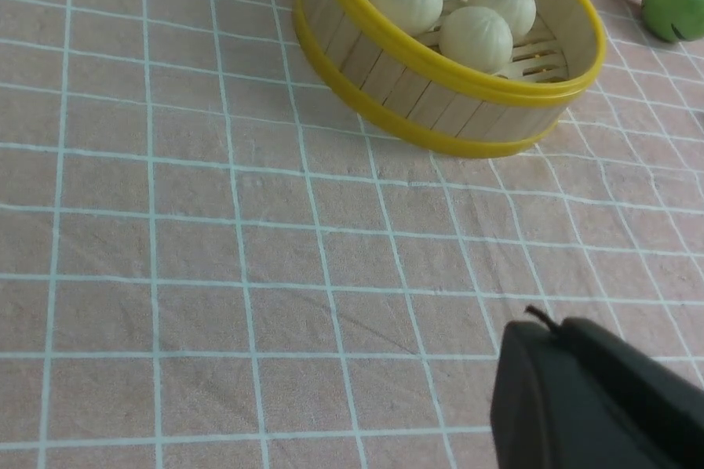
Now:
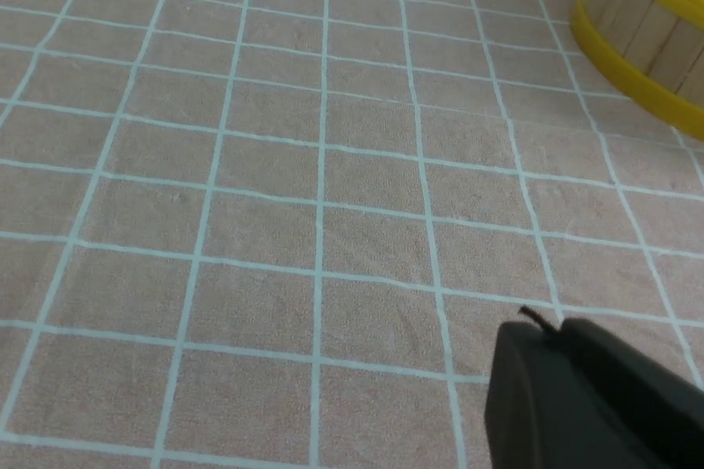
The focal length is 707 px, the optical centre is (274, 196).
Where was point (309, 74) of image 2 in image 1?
[50, 72]
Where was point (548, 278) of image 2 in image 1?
[241, 261]
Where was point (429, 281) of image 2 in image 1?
[147, 275]
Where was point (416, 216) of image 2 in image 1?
[141, 215]
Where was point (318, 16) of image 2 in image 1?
[61, 4]
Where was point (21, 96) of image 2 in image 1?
out of view
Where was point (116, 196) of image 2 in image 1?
out of view
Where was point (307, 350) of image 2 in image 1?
[40, 348]
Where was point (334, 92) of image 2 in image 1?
[74, 94]
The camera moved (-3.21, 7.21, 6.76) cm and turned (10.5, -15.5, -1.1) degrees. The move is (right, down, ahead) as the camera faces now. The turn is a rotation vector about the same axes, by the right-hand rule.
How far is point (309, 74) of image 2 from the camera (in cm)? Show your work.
In image 1: (50, 72)
Lens distortion: small
Corrected for the turn = (50, 72) rotated by (-10.5, 15.5, 1.1) degrees = (252, 204)
Shift in y = 204 - 74 = 130 px
Pixels from centre = 204 - 196 = 8 px
Depth = (focal length * move down - pixels from centre * move ahead) / shift = (707 * 7.21 - 8 * 6.76) / 130 = (5097.47 - 54.08) / 130 = 5043.39 / 130 = 38.8 cm
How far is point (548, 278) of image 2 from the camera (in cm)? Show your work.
In image 1: (241, 261)
Lens distortion: small
Corrected for the turn = (241, 261) rotated by (-10.5, 15.5, 1.1) degrees = (435, 401)
Shift in y = 401 - 278 = 123 px
Pixels from centre = 401 - 196 = 205 px
Depth = (focal length * move down - pixels from centre * move ahead) / shift = (707 * 7.21 - 205 * 6.76) / 123 = (5097.47 - 1385.8) / 123 = 3711.67 / 123 = 30.2 cm
